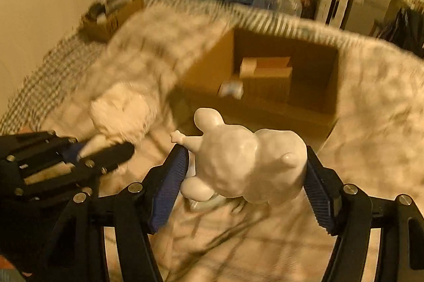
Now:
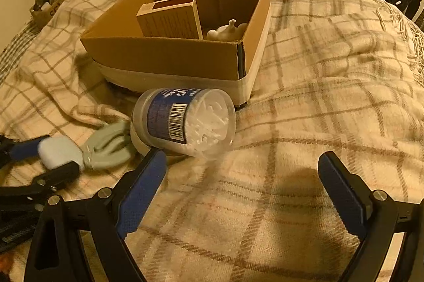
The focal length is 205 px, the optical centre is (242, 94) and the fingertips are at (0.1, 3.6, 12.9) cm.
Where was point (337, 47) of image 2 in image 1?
[381, 110]
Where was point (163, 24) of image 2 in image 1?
[261, 87]
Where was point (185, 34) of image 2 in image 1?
[277, 96]
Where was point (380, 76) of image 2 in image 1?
[408, 136]
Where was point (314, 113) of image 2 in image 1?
[366, 165]
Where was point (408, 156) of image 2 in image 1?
[419, 195]
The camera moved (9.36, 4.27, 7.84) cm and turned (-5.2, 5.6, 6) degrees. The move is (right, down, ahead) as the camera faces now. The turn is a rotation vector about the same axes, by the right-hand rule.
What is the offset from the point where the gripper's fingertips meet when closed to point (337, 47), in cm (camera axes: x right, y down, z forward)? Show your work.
Same point in image 1: (381, 110)
Lens distortion: too large to triangulate
Estimated depth ≈ 25.3 cm
Right of the camera ≈ 12.8 cm
Down from the camera ≈ -6.4 cm
From the fingertips = (right, down, depth) - fingertips = (12.8, -6.4, 25.3) - (0.1, 3.6, 12.9) = (12.7, -10.0, 12.4) cm
Between the fingers? no
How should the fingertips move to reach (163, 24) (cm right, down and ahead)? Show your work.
Same point in image 1: (261, 87)
Lens distortion: too large to triangulate
Estimated depth ≈ 22.4 cm
Right of the camera ≈ -9.6 cm
Down from the camera ≈ -8.5 cm
From the fingertips = (right, down, depth) - fingertips = (-9.6, -8.5, 22.4) - (0.1, 3.6, 12.9) = (-9.7, -12.1, 9.5) cm
Between the fingers? no
